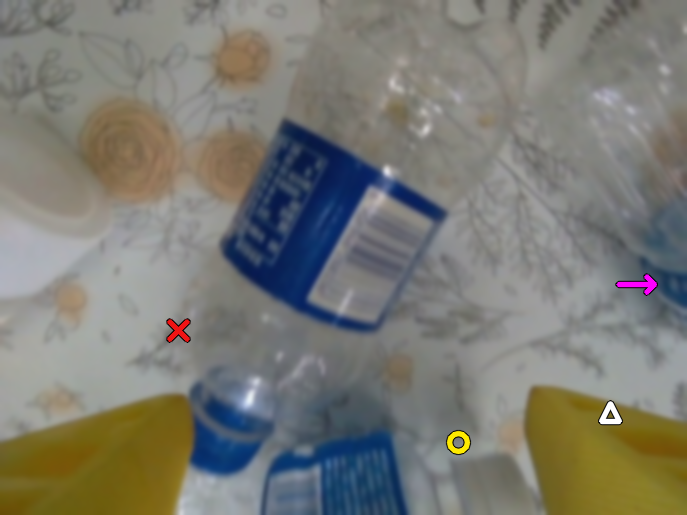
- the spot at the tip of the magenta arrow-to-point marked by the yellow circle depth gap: 2.8 cm.
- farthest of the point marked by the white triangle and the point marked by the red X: The point marked by the red X.
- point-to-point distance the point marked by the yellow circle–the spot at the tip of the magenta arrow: 10.0 cm.
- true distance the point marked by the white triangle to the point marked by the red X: 15.3 cm.
